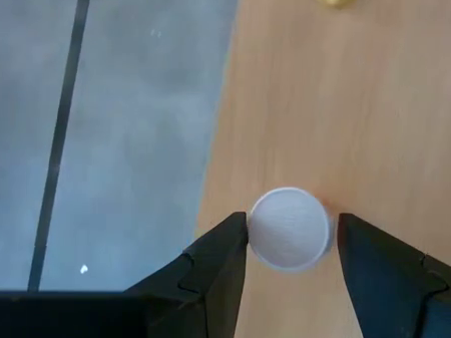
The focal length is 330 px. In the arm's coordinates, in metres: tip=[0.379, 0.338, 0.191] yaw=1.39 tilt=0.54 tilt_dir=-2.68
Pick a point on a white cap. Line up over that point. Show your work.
White cap: pixel (288, 227)
Spot straight below the gripper: (298, 229)
Offset right in the picture ≈ 0.000 m
Offset up in the picture ≈ 0.002 m
Picture right, in the arm's axes = (cos(yaw), sin(yaw)) = (cos(1.39), sin(1.39)) = (0.180, 0.984)
Picture up, in the arm's axes = (-sin(yaw), cos(yaw)) = (-0.984, 0.180)
Move = offset right × picture right + offset up × picture up = 0.000 × (0.180, 0.984) + 0.002 × (-0.984, 0.180) = (-0.002, 0.000) m
Goal = tip + move = (0.379, 0.338) + (-0.002, 0.000) = (0.377, 0.338) m
Length of the move = √((-0.002)² + 0.000²) = 0.002 m
Lined up before the move (within 0.02 m)? 0.002 < 0.02, so yes
